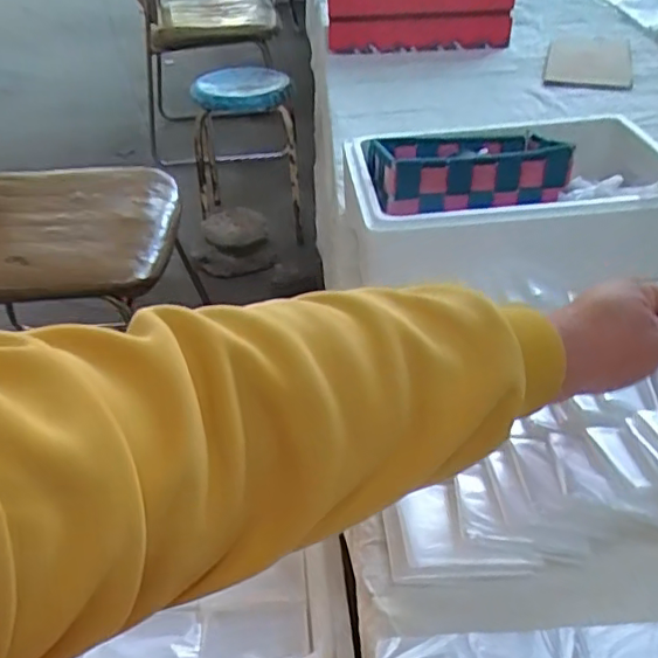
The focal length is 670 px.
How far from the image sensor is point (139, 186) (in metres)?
1.123

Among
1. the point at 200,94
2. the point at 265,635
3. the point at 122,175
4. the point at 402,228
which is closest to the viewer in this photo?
the point at 265,635

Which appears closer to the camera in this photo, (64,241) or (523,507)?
(523,507)

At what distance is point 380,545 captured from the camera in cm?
41.2

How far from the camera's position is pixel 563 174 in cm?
64.5

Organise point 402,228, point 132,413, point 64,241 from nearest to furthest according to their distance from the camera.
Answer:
point 132,413
point 402,228
point 64,241

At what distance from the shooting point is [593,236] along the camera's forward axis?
0.617 m

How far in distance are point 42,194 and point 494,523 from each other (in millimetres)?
955

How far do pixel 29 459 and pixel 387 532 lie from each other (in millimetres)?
275

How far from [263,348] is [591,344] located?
21.4 cm

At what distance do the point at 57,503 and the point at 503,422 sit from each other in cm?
22.2

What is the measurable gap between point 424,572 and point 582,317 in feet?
0.569

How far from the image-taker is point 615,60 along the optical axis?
115.2 centimetres

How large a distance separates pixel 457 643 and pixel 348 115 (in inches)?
29.19

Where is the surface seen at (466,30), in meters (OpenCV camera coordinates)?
(0.321, -0.693, 1.619)

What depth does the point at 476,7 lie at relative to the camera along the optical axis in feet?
5.343

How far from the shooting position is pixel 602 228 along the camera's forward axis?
61.0 cm

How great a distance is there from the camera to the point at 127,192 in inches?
44.21

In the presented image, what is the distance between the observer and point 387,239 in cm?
56.8

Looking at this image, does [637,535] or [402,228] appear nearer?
[637,535]

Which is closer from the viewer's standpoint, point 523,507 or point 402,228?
point 523,507

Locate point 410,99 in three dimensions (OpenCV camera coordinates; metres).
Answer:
(0.120, -0.336, 1.013)

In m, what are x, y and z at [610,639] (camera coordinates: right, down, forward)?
(0.158, 0.175, 0.367)
